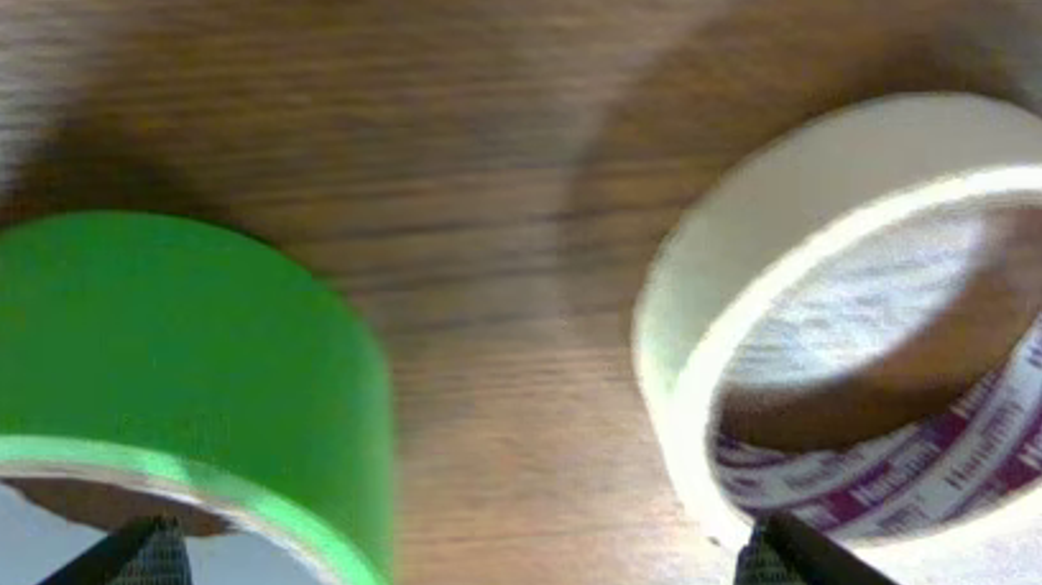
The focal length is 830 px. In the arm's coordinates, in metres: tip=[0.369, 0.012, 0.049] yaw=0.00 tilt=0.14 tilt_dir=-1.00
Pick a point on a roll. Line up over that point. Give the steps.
Roll: pixel (910, 157)
Where the gripper would land: (446, 261)
Error right in the image ≈ 0.069 m
Error up in the image ≈ 0.026 m
Image right, in the arm's axes = (cos(yaw), sin(yaw)) = (cos(0.00), sin(0.00)) = (1.000, 0.000)
Image up, in the arm's axes = (-sin(yaw), cos(yaw)) = (0.000, 1.000)
Move = error right · image right + error up · image up = 0.069 · (1.000, 0.000) + 0.026 · (0.000, 1.000) = (0.069, 0.026) m
New position = tip + move = (0.369, 0.012) + (0.069, 0.026) = (0.438, 0.038) m
Distance to move = √(0.069² + 0.026²) = 0.074 m
Already lined up (within 0.02 m)? 0.074 ≥ 0.02, so no
